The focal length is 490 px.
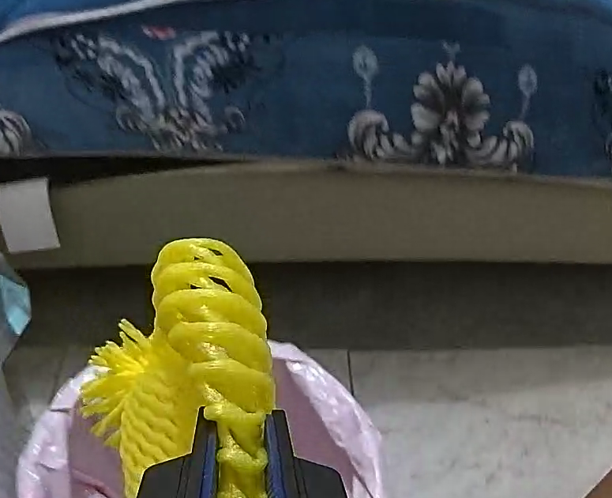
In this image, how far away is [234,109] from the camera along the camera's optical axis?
19.38 inches

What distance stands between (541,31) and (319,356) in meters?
0.544

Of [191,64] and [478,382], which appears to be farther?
[478,382]

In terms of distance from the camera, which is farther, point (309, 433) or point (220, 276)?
point (309, 433)

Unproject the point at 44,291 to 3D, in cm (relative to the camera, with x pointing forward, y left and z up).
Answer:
(79.7, 47.4, -6.9)

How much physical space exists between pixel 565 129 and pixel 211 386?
0.566 meters

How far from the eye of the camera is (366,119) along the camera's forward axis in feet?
1.673

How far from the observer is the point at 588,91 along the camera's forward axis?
1.598 feet

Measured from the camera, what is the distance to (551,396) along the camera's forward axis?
2.241ft

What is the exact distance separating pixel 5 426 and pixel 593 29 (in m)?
0.749

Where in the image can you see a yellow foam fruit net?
(217,315)

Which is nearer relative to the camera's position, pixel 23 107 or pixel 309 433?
pixel 309 433

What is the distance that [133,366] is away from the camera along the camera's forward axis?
0.700ft

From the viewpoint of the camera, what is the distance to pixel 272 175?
58.3 centimetres

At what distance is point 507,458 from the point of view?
604 millimetres

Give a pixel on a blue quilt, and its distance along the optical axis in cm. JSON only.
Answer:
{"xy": [313, 7], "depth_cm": 42.6}

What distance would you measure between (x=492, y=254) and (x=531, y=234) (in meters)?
0.069

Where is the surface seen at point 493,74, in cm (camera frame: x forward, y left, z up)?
(47.7, -20.5, 19.0)

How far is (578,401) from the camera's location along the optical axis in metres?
0.676
